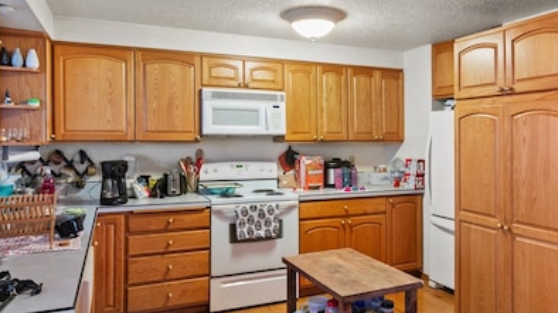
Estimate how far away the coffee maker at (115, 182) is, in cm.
333.0
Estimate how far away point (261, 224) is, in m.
3.490
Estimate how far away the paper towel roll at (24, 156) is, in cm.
302.9
